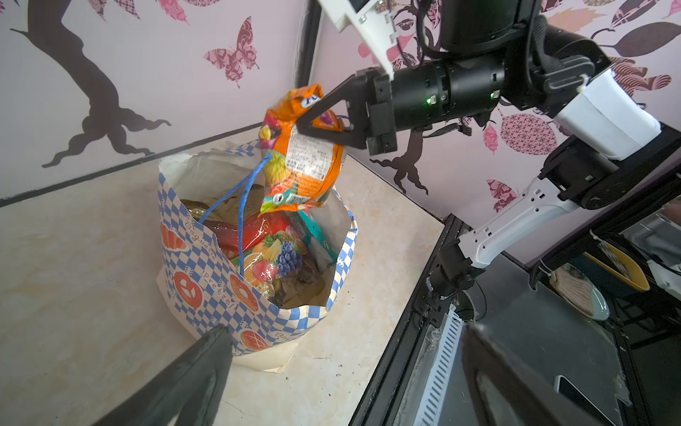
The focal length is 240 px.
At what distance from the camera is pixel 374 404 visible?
41.2cm

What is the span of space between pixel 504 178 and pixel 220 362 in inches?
31.99

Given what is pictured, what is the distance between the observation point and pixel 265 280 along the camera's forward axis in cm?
35.8

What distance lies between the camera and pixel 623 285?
0.779 meters

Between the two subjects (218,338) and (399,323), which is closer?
(218,338)

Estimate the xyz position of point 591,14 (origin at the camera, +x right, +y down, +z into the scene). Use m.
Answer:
(0.508, -0.360, 0.486)

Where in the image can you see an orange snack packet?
(302, 166)

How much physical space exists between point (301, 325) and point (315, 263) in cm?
20.5

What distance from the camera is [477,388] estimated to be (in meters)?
0.084

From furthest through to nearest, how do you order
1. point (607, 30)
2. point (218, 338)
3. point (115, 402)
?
point (607, 30) > point (115, 402) > point (218, 338)

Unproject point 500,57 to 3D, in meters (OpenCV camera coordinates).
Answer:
(0.142, -0.122, 0.215)

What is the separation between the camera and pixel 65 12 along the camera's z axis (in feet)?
1.359

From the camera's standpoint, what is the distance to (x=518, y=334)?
0.588m

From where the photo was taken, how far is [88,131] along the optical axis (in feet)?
1.710

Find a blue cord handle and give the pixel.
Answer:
(243,199)

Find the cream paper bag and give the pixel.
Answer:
(206, 272)

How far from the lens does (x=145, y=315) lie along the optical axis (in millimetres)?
397

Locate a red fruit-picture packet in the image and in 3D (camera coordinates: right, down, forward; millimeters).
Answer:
(272,250), at (-114, 72, 379)

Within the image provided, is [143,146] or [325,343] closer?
[325,343]

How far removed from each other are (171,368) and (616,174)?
508 mm

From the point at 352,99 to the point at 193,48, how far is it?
0.607 meters
